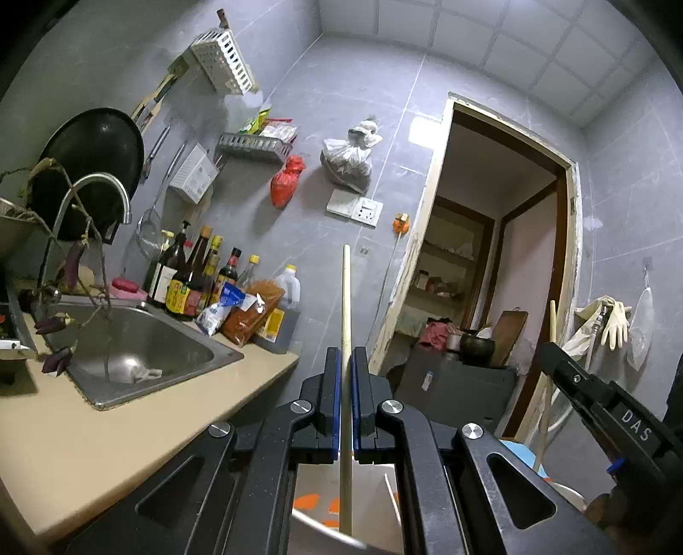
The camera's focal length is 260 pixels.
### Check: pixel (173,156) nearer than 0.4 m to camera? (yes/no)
No

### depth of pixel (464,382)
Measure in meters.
1.11 m

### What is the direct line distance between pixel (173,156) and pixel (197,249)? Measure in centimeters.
32 cm

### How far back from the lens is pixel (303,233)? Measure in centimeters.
83 cm

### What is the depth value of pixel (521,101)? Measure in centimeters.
87 cm

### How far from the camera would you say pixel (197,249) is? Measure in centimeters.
64 cm

